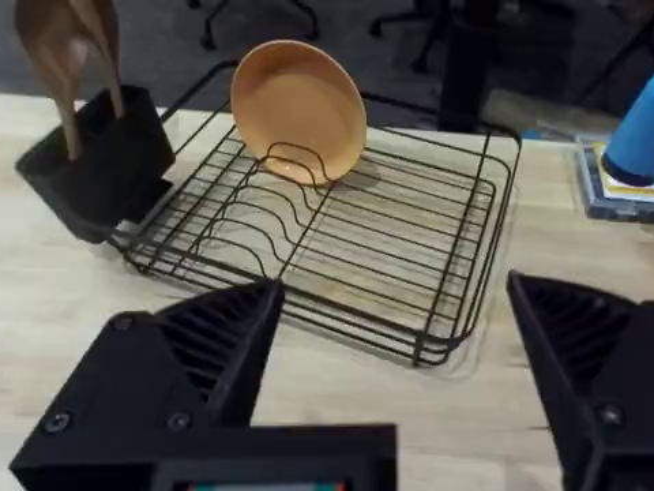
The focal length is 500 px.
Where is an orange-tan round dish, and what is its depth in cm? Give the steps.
Location: (299, 112)
Edges: (298, 41), (298, 183)
Size in the image = 183 - 41 = 142 px
Physical size ≈ 17.1 cm
Distance from the camera = focal length × physical size / size in the image = 500 × 17.1 / 142 = 60.2 cm
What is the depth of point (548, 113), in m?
2.105
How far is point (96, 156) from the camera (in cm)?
49.6
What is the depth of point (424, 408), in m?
0.473
